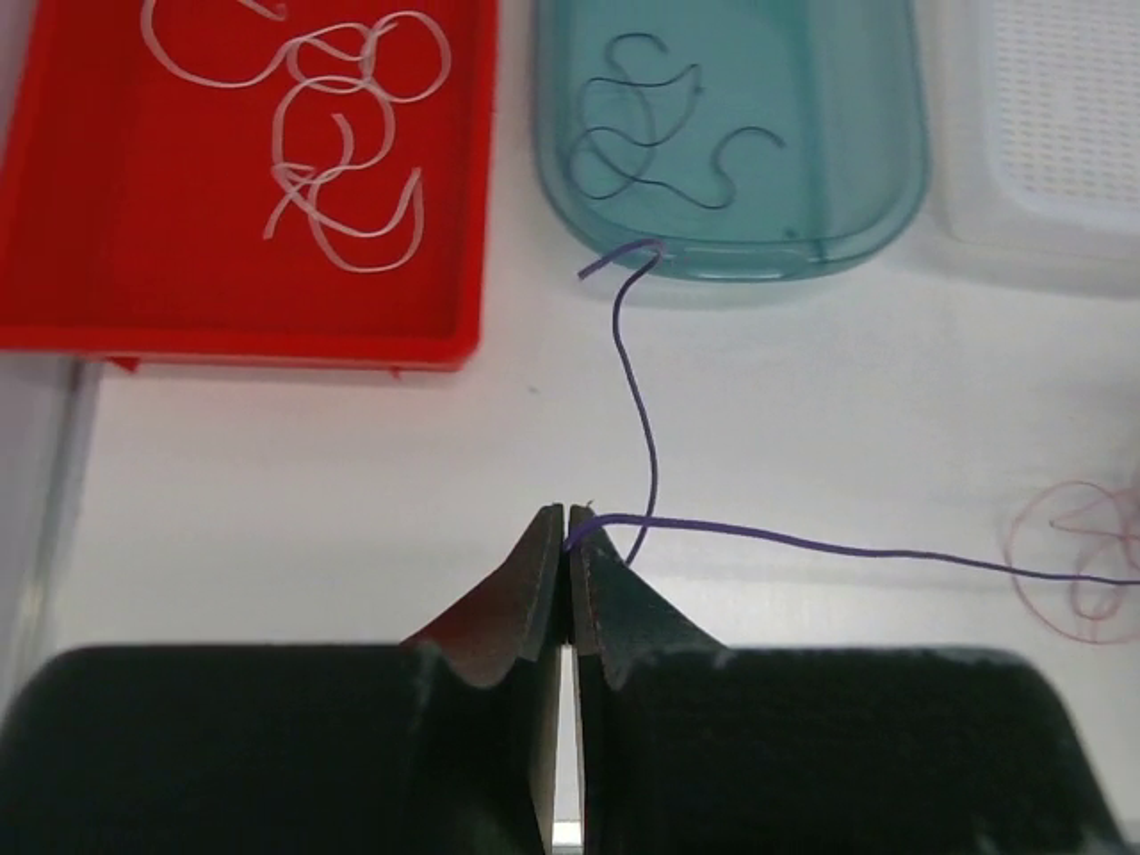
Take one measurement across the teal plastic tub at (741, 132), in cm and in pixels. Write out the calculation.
Real size ≈ 24.8 cm
Edges: (537, 140), (925, 140)
Size in the image = 925 - 537 = 388 px
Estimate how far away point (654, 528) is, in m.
0.462
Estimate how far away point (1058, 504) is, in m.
0.469
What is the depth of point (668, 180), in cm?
51.4
